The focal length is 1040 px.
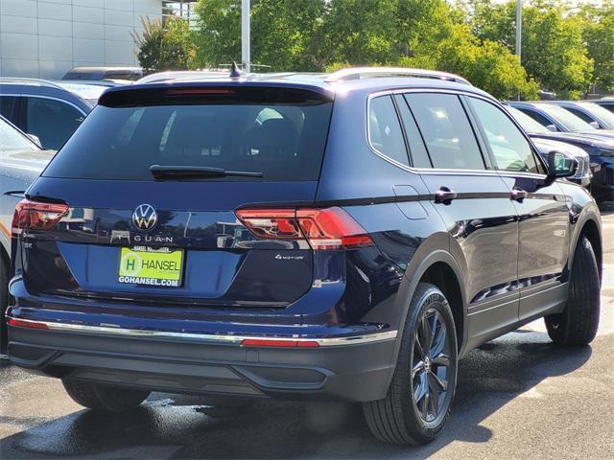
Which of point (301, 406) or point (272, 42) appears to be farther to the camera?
point (272, 42)

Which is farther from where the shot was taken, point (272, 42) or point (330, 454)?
point (272, 42)

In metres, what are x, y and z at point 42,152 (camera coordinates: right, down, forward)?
(-1.99, -0.58, 7.83)

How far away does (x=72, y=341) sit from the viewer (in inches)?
175

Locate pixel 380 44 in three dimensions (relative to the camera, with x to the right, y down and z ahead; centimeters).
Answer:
(274, -693, 3872)

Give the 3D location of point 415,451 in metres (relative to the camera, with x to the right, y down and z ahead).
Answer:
(0.51, 1.03, 4.83)

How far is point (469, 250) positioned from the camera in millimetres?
5277

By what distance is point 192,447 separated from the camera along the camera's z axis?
4883 millimetres

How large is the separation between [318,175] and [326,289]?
0.48 meters

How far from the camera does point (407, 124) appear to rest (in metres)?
5.13

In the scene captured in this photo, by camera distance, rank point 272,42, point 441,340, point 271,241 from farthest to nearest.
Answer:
point 272,42 > point 441,340 > point 271,241

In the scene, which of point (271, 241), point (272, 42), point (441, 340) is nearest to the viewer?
point (271, 241)

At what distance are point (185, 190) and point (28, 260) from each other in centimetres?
85

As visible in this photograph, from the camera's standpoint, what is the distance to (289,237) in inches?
165

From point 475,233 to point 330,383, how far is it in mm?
1502

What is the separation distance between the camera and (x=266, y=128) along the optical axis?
452 centimetres

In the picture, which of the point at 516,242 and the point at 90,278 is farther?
the point at 516,242

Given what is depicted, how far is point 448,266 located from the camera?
16.7ft

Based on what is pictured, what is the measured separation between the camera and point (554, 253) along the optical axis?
6.48m

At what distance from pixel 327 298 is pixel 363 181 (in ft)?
1.93

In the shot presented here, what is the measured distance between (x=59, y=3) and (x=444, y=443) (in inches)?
2356

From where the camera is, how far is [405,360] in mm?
4590

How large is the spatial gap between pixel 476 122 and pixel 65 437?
2.81 metres
